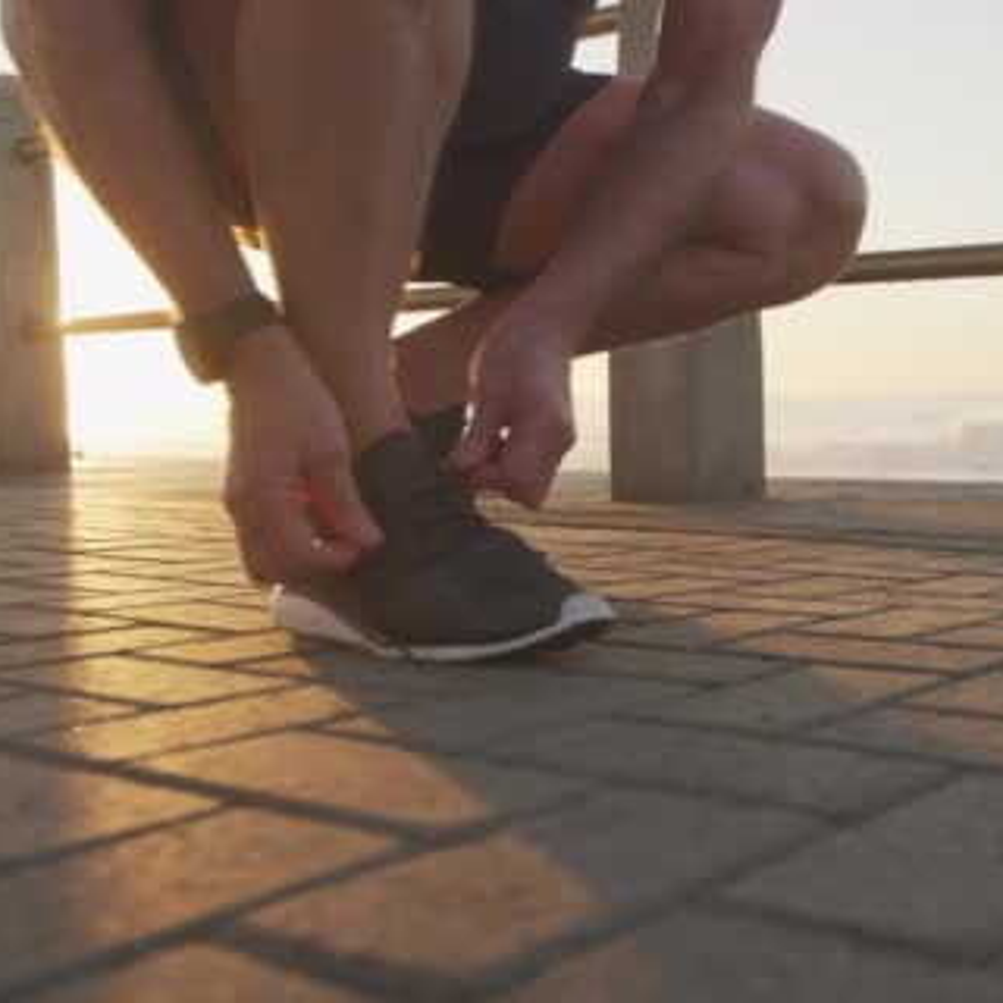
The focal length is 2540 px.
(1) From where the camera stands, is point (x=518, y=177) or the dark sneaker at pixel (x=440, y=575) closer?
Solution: Closer: the dark sneaker at pixel (x=440, y=575)
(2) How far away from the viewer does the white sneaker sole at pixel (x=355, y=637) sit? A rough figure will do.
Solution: Somewhere near 177 cm.
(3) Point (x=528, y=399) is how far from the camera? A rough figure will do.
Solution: 182 cm, roughly.
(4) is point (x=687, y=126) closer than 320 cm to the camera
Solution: Yes
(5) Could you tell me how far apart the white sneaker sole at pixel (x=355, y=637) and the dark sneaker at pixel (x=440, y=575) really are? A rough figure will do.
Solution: I get 9 cm.
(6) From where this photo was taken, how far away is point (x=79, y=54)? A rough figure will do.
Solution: Looks like 178 cm.
